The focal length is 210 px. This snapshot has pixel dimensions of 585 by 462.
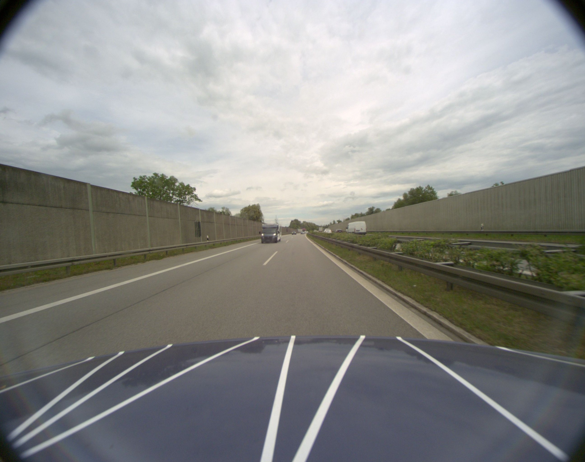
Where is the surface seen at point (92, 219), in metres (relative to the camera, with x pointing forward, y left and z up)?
(10.65, 10.42, 0.72)

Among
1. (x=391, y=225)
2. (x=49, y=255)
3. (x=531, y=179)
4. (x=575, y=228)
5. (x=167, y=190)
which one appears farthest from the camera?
(x=167, y=190)

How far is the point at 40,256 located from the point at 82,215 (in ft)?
8.24

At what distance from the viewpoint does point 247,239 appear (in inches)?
1401

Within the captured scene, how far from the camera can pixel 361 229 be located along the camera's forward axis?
31.7m

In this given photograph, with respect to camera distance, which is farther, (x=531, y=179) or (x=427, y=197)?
(x=427, y=197)

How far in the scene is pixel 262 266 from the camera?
9707 mm

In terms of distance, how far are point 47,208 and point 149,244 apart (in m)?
6.09

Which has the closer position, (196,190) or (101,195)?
(101,195)

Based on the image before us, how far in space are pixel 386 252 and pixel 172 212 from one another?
17063 mm

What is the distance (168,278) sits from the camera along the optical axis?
777 cm

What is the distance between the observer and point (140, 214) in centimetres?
1392

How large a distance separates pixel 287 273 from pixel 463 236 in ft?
65.2

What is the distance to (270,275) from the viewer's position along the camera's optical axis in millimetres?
7783

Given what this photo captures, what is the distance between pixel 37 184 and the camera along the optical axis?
8460mm

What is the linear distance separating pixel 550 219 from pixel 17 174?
2894 cm

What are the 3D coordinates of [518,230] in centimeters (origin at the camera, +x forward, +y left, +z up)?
(1623, -1776, 22)

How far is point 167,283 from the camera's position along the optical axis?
6827mm

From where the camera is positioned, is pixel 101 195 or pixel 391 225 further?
pixel 391 225

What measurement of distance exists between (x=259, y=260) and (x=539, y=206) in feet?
65.9

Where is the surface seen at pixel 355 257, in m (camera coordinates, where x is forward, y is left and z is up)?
(10.18, -3.08, -1.18)

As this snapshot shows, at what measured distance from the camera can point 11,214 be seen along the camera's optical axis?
7632 mm

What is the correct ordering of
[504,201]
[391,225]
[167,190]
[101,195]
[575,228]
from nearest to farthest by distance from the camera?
[101,195] → [575,228] → [504,201] → [391,225] → [167,190]
